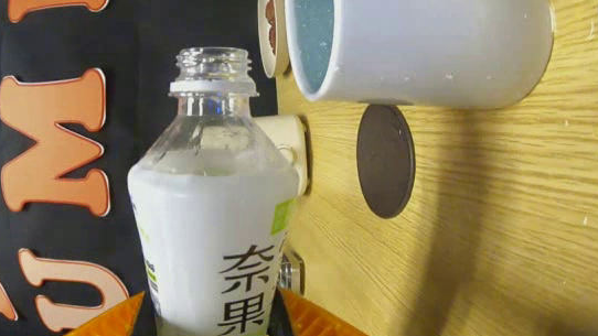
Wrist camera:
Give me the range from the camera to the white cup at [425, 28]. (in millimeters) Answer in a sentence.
The estimated depth of the white cup at [425, 28] from the camera is 85 millimeters.

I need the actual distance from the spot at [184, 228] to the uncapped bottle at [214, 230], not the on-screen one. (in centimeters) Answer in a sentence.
The real-world distance between the spot at [184, 228] and the uncapped bottle at [214, 230] is approximately 0.8 centimeters.

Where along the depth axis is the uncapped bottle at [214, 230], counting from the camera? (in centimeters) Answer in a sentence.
Seen from the camera, the uncapped bottle at [214, 230] lies at a depth of 9.5 centimeters.

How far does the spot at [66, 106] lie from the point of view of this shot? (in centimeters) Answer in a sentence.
The camera is separated from the spot at [66, 106] by 65.4 centimeters.

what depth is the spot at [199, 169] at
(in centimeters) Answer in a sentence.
The distance between the lens and the spot at [199, 169] is 9.4 centimeters.

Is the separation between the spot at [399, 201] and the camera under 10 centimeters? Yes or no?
No

